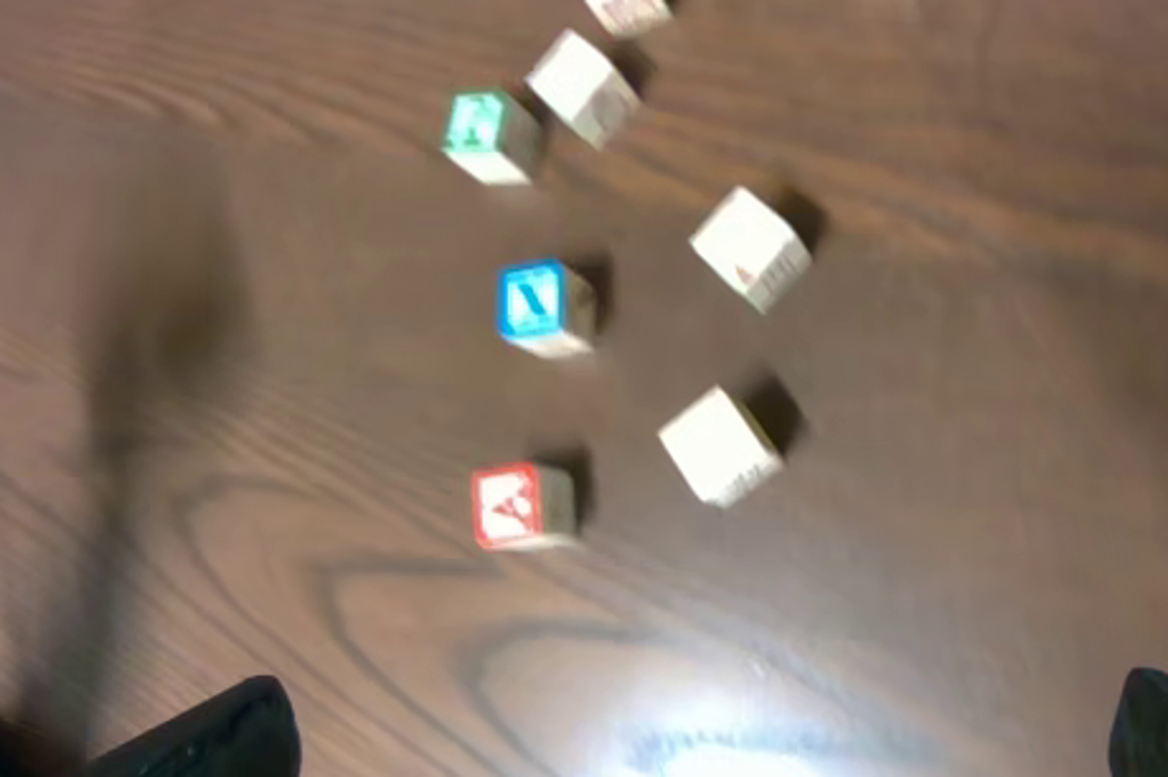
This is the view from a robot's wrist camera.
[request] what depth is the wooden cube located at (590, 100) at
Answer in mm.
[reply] Around 357 millimetres.
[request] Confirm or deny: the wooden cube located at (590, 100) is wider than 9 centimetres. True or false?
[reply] False.
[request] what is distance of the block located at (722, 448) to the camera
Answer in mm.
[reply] Around 306 millimetres.
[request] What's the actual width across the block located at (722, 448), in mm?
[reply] Around 33 millimetres.
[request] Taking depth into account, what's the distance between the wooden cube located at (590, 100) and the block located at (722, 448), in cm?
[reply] Around 16.8 centimetres.
